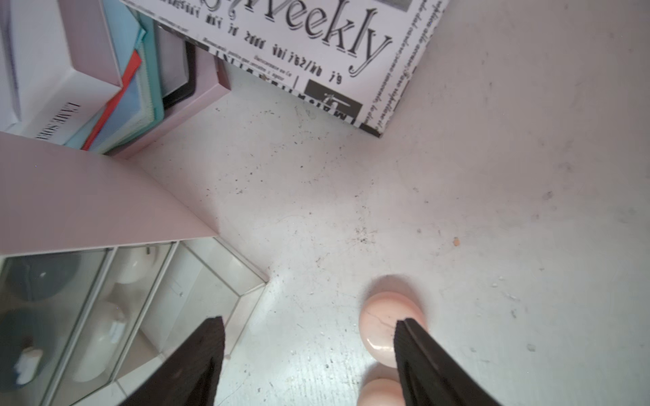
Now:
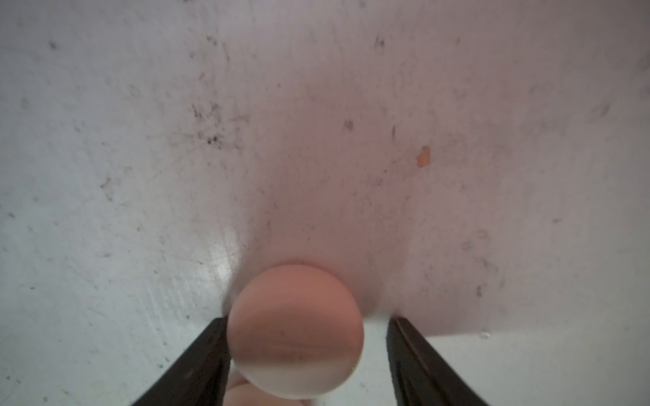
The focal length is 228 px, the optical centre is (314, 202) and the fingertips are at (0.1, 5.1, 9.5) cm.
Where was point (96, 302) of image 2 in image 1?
[301, 320]
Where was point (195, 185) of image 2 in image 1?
[354, 259]
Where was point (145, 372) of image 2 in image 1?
[317, 371]
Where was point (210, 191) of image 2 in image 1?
[361, 261]
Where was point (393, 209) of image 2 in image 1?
[447, 266]
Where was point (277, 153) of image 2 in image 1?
[389, 244]
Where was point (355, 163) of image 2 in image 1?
[424, 246]
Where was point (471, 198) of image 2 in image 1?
[486, 259]
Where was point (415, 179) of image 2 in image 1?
[454, 251]
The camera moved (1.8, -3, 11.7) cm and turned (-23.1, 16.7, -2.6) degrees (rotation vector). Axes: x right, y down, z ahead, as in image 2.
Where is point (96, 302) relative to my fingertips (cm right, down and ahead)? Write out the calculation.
In image 1: (301, 320)
Lens distortion: small
With the camera's turn undone = (301, 320) rotated by (23.1, -16.7, 2.6) degrees = (233, 220)
Shift in x = 233 - 96 = 137 px
Pixels from centre = 233 - 314 = -81 px
Depth = (focal length * move right - pixels from centre * move ahead) / shift = (228 * 1.8 - (-81) * 11.7) / 137 = (410.4 - (-947.7)) / 137 = 1358.1 / 137 = 9.9 cm
Right of the camera: about -9.5 cm
Down from the camera: about 4.1 cm
Offset = (right, down, depth) - fingertips = (-9.5, 4.1, 9.9) - (0.1, 5.1, 9.5) = (-9.6, -1.0, 0.4) cm
Between the fingers? no
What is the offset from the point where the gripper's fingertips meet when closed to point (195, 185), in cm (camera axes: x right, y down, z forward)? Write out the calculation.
In image 1: (354, 259)
Lens distortion: small
With the camera's turn undone = (354, 259) rotated by (23.1, -16.7, 2.6) degrees = (286, 165)
Shift in x = 286 - 195 = 91 px
Pixels from centre = 286 - 314 = -28 px
Depth = (focal length * move right - pixels from centre * move ahead) / shift = (228 * 1.8 - (-28) * 11.7) / 91 = (410.4 - (-327.6)) / 91 = 738 / 91 = 8.1 cm
Right of the camera = (x - centre x) * depth / focal length = (195 - 314) * 8.1 / 228 = -4.2 cm
Down from the camera = (y - centre y) * depth / focal length = (185 - 202) * 8.1 / 228 = -0.6 cm
Offset = (right, down, depth) - fingertips = (-4.2, -0.6, 8.1) - (0.1, 5.1, 9.5) = (-4.3, -5.7, -1.4) cm
Between the fingers? no
